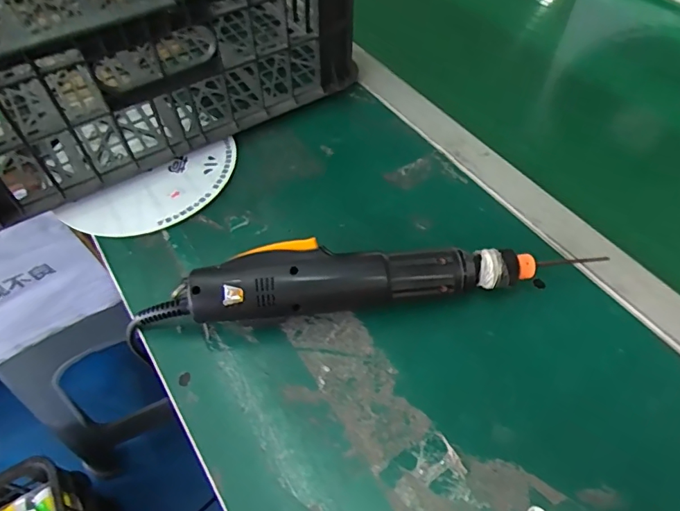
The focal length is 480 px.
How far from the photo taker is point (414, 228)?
0.40 meters

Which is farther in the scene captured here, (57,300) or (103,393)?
(103,393)

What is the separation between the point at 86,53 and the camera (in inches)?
13.62

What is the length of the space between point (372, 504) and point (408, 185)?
260mm

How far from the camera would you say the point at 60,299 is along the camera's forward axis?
564 mm

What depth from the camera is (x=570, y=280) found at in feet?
1.18

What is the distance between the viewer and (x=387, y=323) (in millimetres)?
340

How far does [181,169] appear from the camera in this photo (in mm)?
438

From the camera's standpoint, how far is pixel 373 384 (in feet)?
1.04

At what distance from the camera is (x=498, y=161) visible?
0.43 m

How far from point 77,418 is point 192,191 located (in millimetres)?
573

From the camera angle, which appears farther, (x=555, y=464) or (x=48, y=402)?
(x=48, y=402)

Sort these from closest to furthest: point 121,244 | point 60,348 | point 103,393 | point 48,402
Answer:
point 121,244
point 60,348
point 48,402
point 103,393

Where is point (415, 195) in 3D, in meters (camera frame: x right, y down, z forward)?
(0.067, -0.053, 0.420)

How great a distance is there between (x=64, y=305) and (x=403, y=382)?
45.4cm

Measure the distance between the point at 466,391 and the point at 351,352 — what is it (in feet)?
0.27

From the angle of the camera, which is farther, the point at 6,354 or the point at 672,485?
the point at 6,354

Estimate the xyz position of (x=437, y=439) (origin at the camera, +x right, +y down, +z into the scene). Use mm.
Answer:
(61, 114, 295)

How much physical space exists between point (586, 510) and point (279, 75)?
0.45 meters

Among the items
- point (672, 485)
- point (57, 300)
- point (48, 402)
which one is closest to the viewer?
point (672, 485)

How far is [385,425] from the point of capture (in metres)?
0.30

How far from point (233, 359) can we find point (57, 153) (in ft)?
0.86

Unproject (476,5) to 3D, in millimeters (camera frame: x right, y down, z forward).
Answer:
(231, -423, 806)
